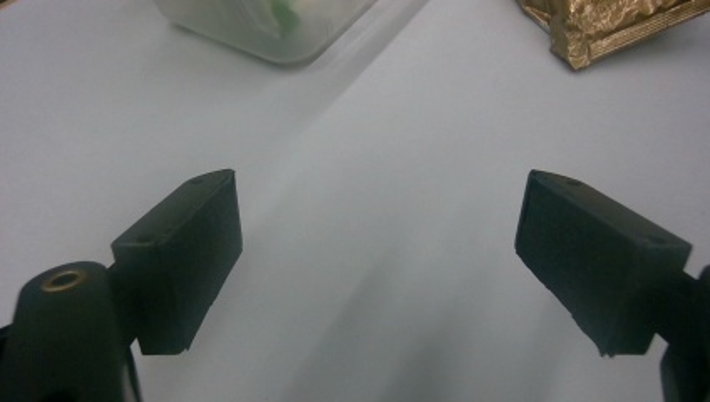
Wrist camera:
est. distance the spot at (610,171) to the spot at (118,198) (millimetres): 228
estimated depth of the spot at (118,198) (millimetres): 176
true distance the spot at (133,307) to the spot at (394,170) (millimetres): 122
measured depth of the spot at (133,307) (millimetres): 70
